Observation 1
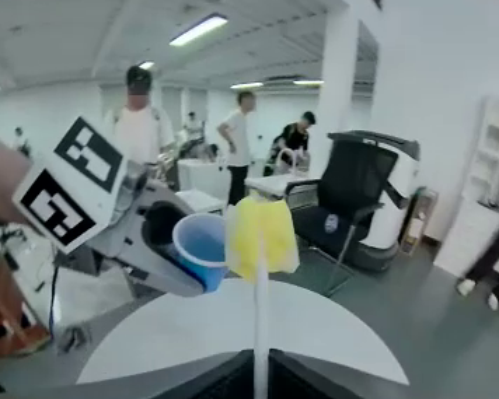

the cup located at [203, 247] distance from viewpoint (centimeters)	23.5
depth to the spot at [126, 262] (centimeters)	16.3
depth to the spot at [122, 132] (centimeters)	141.4
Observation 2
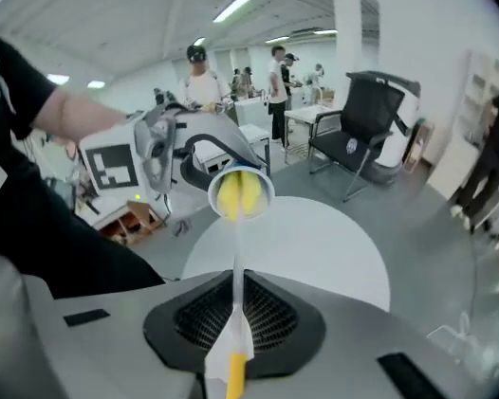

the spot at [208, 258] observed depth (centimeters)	35.7
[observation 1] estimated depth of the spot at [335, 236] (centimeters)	118.7
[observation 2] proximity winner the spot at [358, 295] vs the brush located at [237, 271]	brush located at [237, 271]
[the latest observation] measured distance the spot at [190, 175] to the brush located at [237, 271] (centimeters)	13.8
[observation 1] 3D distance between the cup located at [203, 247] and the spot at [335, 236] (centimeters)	111.9
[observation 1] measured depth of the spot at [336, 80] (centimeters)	190.2
